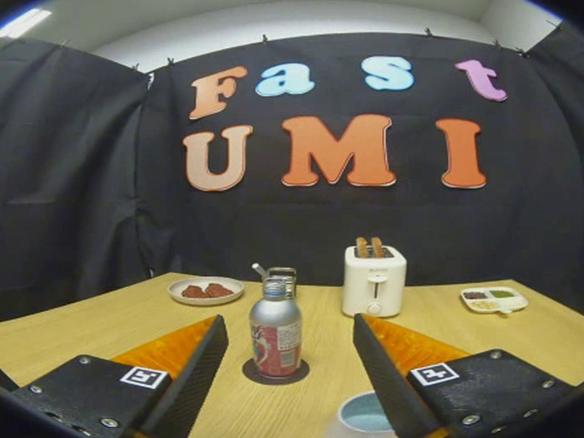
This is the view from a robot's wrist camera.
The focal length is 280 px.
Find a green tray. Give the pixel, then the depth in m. This image doesn't seem to have a green tray in it.
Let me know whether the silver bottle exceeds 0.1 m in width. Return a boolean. false
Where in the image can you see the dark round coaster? (276, 379)
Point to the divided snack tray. (493, 299)
